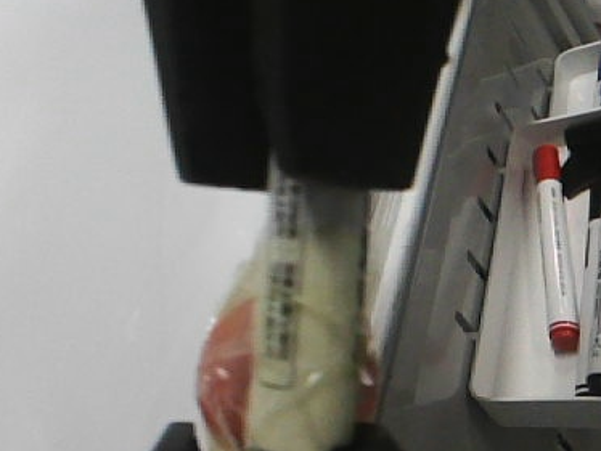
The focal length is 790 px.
In this picture, how far from the camera is pixel (x=556, y=170)? [millimeters] Return JSON. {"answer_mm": 483}
Is pixel (x=540, y=294) less than 270 mm away from where the picture was taken? Return JSON. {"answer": false}
How far is pixel (x=201, y=68) from where the picture was taken? [millimeters] Return JSON. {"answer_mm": 105}
From this vantage point, how far off is pixel (x=95, y=397)? [millimeters] Return JSON. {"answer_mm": 237}
